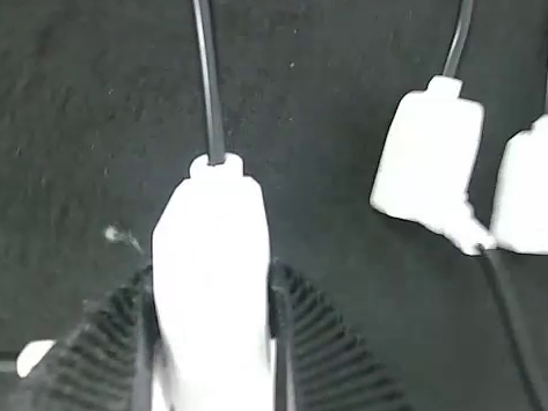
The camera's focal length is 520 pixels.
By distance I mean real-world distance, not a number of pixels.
line length pixel (517, 263) to pixel (397, 336): 6 cm
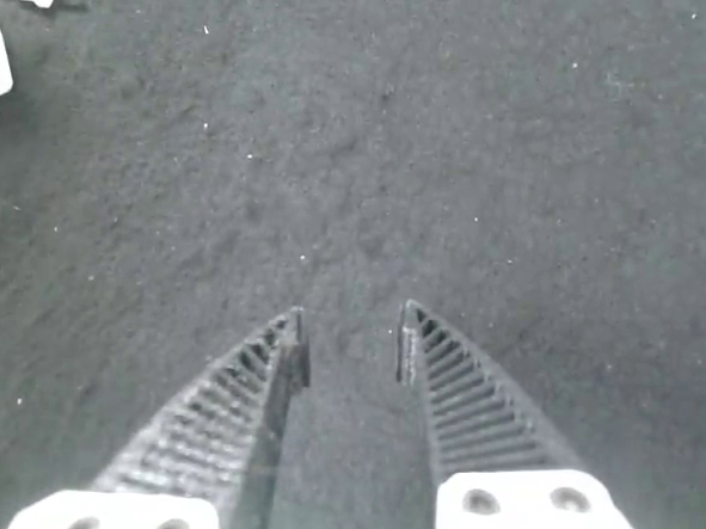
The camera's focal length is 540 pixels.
line length pixel (331, 328) to pixel (662, 100): 14 cm
